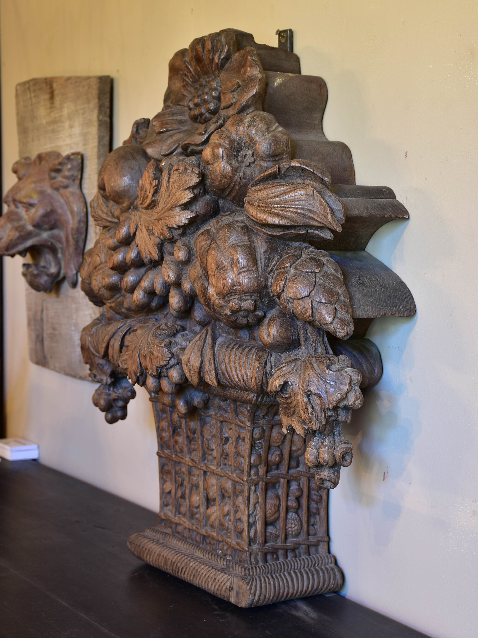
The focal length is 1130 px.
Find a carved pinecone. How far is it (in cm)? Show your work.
Pixel: (312, 289)
Opposite edges: (280, 254), (351, 333)
Span in pixels = √((351 − 280)² + (333 − 254)²) = 106 px
Physical span ≈ 12.1 cm
Depth = focal length × physical span ÷ span in pixels = 1130 × 12.1 ÷ 106 = 129.0 cm
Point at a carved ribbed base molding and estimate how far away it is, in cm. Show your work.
Pixel: (237, 575)
Opposite edges: (130, 548), (338, 589)
Span in pixels = √((338 − 130)² + (589 − 548)²) = 212 px
Physical span ≈ 27.7 cm
Depth = focal length × physical span ÷ span in pixels = 1130 × 27.7 ÷ 212 = 147.6 cm
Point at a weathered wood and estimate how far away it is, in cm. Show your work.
Pixel: (64, 134)
Opposite edges: (59, 369), (67, 78)
Span in pixels = √((67 − 59)² + (369 − 78)²) = 291 px
Physical span ≈ 51.6 cm
Depth = focal length × physical span ÷ span in pixels = 1130 × 51.6 ÷ 291 = 200.4 cm
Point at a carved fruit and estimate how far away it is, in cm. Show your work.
Pixel: (232, 270)
Opposite edges: (223, 213), (241, 326)
Span in pixels = √((241 − 223)² + (326 − 213)²) = 114 px
Physical span ≈ 13.7 cm
Depth = focal length × physical span ÷ span in pixels = 1130 × 13.7 ÷ 114 = 135.8 cm
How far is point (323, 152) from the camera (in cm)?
144.4
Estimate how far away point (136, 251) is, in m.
1.488
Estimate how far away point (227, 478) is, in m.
1.468
